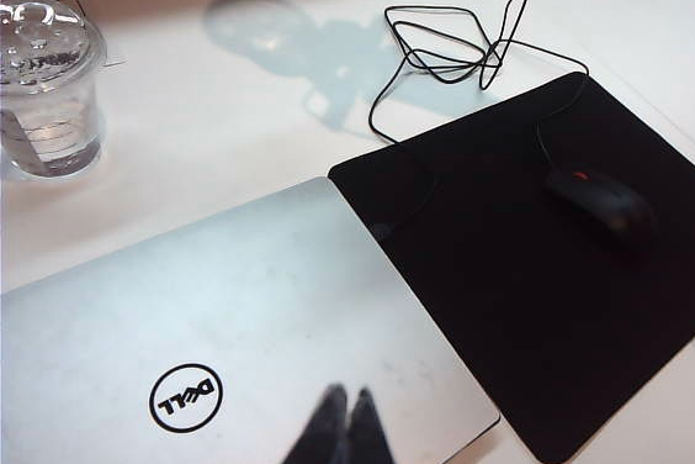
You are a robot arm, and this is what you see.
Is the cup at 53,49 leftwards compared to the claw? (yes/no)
Yes
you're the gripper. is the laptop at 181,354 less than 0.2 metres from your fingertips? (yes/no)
No
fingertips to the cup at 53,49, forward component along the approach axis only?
Roughly 294 millimetres.
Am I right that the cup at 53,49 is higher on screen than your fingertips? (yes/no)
Yes.
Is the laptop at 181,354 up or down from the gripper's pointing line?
Down.
